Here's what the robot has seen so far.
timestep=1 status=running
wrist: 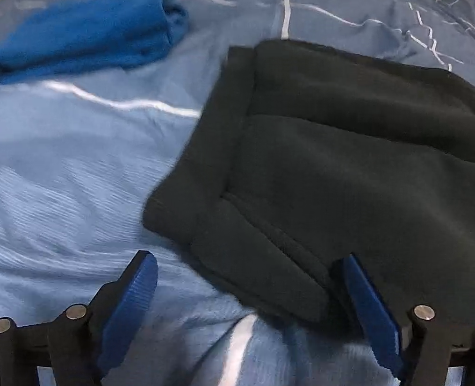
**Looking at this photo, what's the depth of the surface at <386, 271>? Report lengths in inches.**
4.1

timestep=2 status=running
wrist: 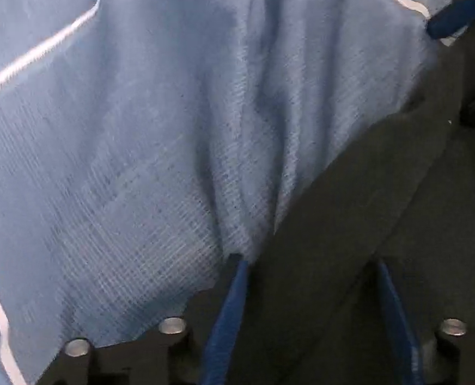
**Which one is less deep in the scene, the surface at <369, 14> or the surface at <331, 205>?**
surface at <331, 205>

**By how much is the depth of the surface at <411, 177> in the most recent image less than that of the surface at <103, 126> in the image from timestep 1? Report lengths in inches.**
2.9

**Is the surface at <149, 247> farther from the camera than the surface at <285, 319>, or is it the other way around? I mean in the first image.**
surface at <149, 247>

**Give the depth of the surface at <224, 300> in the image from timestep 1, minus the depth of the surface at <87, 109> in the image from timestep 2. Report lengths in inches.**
-0.9

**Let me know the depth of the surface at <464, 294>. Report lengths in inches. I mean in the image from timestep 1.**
3.6

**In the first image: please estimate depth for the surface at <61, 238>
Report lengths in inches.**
4.9

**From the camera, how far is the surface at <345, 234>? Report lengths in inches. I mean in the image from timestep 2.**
4.4

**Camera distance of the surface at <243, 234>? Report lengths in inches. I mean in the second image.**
4.9

